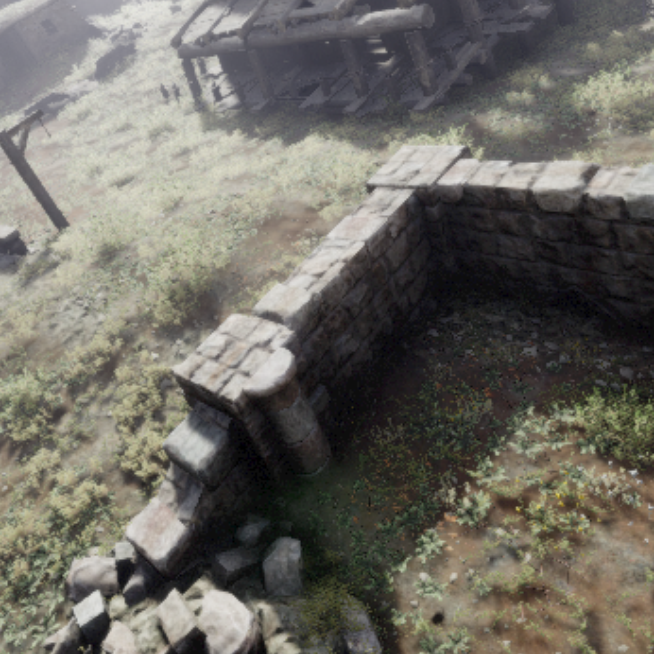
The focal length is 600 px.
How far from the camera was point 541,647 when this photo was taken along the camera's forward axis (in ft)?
22.8

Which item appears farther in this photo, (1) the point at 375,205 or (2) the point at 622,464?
(1) the point at 375,205

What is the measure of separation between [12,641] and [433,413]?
20.7 ft

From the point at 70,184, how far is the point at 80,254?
6972 mm

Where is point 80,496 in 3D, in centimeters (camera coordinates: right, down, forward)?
(-376, 250, 922)

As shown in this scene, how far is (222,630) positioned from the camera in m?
6.99

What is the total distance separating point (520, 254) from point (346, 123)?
942cm

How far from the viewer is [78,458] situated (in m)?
10.2

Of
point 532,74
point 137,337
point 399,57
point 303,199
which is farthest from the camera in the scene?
point 399,57

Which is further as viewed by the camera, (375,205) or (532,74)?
(532,74)

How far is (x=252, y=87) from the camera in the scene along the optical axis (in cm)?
2197

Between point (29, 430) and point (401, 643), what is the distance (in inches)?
278

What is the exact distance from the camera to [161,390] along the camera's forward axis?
10.9 metres

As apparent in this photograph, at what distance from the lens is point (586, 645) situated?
22.1 ft

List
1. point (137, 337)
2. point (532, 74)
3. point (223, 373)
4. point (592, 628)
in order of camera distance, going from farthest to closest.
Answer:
point (532, 74) > point (137, 337) > point (223, 373) > point (592, 628)

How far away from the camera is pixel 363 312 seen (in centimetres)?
963

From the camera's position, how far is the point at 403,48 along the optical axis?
59.7 ft

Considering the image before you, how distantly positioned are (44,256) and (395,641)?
481 inches

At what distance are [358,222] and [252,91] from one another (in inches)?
569

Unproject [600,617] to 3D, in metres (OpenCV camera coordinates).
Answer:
(2.61, 2.77, 7.08)

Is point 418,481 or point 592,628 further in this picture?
point 418,481

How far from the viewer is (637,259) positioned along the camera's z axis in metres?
8.84

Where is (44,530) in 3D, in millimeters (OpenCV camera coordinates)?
(-4297, 3008, 9207)
